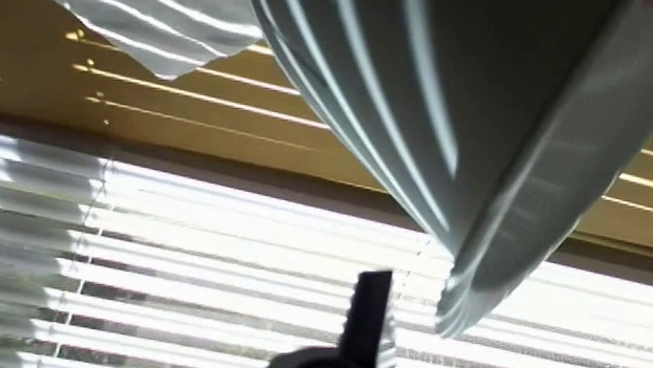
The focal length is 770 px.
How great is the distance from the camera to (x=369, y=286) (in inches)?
5.69

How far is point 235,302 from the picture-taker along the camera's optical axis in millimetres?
575

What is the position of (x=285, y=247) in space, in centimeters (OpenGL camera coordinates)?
(-2.9, -4.9, -59.8)

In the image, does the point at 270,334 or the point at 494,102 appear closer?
the point at 494,102

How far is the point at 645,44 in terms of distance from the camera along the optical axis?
0.319 m

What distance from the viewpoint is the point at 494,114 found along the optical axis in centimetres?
15.3

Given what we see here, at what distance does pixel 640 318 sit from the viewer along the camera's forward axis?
60.6cm

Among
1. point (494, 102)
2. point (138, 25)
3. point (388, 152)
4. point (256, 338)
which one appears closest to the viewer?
point (494, 102)

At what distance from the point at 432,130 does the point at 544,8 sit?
43 mm

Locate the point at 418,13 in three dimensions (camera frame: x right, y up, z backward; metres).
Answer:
(0.020, 0.037, -0.165)

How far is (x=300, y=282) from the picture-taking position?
587 millimetres

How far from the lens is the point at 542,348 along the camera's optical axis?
0.586 metres

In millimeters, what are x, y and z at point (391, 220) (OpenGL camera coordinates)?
(52, -29, -609)

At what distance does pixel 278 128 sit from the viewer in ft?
1.798

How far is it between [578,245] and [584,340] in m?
0.077

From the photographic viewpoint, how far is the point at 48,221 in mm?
577

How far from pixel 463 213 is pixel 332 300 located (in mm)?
419

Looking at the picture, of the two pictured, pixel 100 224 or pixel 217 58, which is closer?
pixel 217 58

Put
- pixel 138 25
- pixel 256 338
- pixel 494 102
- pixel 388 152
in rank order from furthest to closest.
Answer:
pixel 256 338 → pixel 138 25 → pixel 388 152 → pixel 494 102

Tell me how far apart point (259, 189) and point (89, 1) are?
0.186 meters

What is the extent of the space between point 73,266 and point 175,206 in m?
0.079

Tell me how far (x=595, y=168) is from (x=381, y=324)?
23.9 cm

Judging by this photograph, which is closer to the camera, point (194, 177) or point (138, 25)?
point (138, 25)
